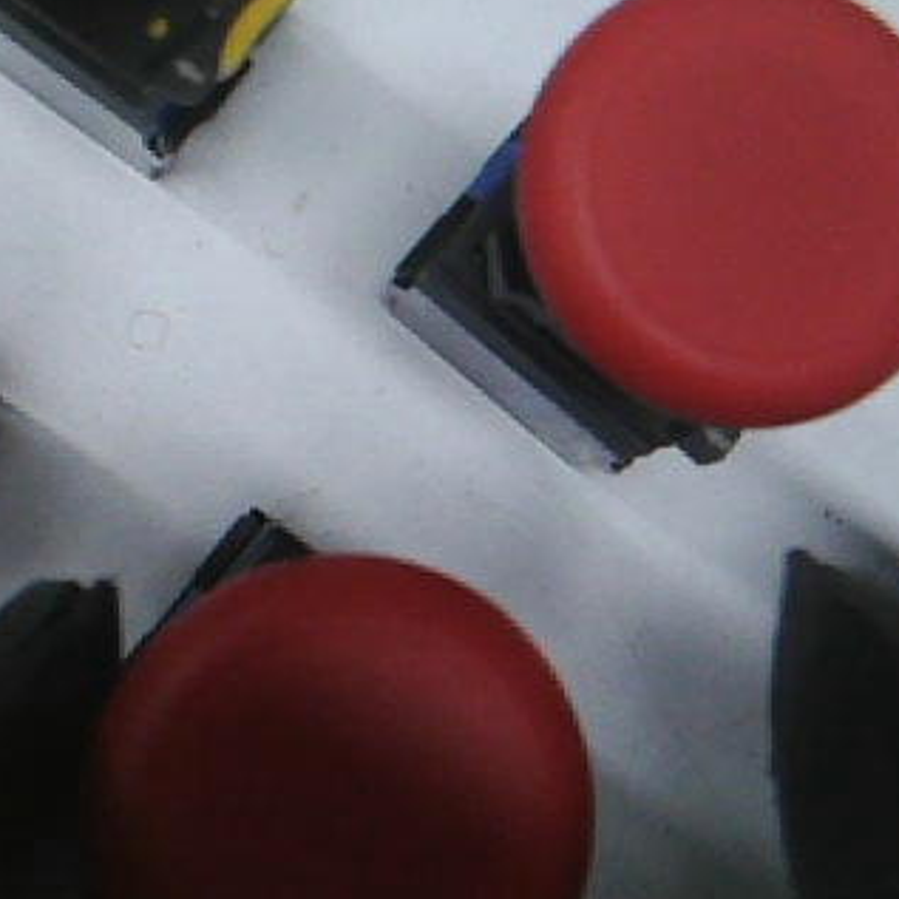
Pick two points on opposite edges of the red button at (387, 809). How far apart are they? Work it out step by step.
Actual span ≈ 3.8 cm
Endpoints: (86, 809), (594, 809)
Span in pixels = 594 − 86 = 508 px
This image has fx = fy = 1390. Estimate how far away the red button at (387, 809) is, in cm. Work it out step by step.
Distance from the camera = focal length × actual span / span in pixels = 1390 × 3.8 / 508 = 10.4 cm
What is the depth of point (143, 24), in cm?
14.3
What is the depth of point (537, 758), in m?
0.104
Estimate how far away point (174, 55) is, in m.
0.144
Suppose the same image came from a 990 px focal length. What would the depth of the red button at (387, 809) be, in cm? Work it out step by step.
Distance from the camera = focal length × actual span / span in pixels = 990 × 3.8 / 508 = 7.4 cm
